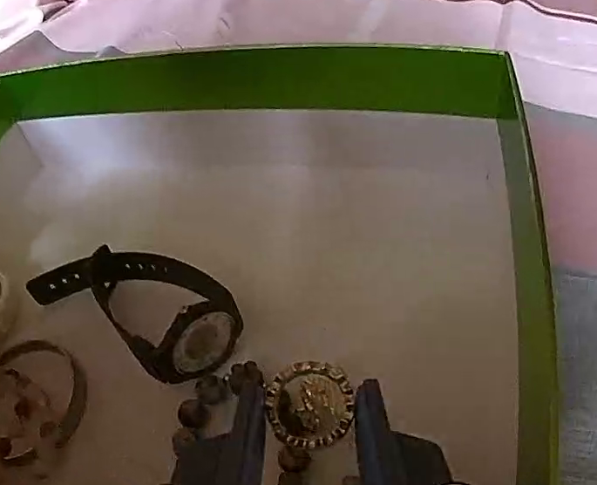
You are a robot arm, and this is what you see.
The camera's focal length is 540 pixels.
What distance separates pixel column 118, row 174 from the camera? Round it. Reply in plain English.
Pixel column 118, row 174 appears at a camera distance of 29 cm.

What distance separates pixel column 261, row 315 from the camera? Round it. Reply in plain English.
Pixel column 261, row 315 appears at a camera distance of 22 cm.

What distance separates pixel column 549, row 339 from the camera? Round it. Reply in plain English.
Pixel column 549, row 339 appears at a camera distance of 12 cm.

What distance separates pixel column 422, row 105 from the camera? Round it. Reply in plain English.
Pixel column 422, row 105 appears at a camera distance of 23 cm.

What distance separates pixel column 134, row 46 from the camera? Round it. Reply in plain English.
Pixel column 134, row 46 appears at a camera distance of 40 cm.

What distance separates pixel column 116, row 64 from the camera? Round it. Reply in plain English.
Pixel column 116, row 64 appears at a camera distance of 24 cm.

